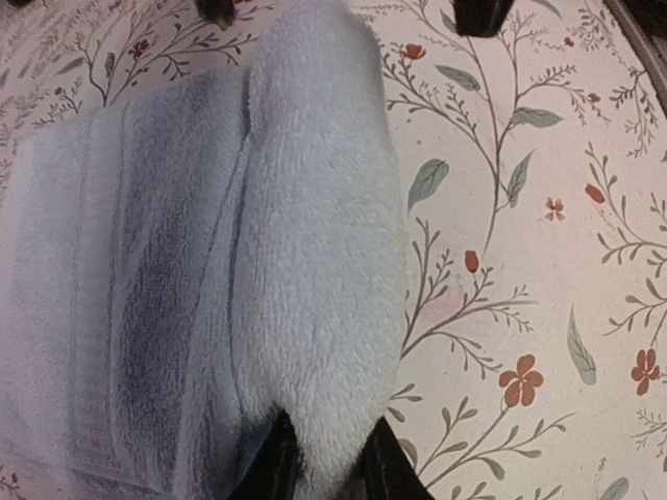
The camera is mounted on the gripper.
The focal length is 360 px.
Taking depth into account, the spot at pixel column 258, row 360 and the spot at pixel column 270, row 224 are 3 centimeters apart.
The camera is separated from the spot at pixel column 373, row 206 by 9 centimeters.
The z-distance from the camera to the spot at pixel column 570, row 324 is 11 centimeters.
